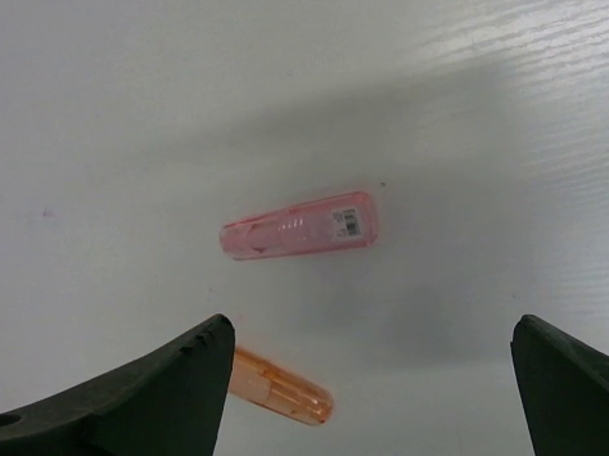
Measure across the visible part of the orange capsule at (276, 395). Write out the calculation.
Actual span ≈ 2.5 cm
Edge pixels: (270, 410), (288, 370)
Apparent span = √((288 − 270)² + (410 − 370)²) = 44 px
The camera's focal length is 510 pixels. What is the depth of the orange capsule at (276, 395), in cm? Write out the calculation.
Depth = focal length × actual span / apparent span = 510 × 2.5 / 44 = 29.0 cm
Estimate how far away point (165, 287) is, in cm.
28.5
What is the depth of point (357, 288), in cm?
26.2
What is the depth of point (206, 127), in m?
0.251
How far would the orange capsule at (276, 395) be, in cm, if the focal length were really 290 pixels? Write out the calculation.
Depth = focal length × actual span / apparent span = 290 × 2.5 / 44 = 16.5 cm
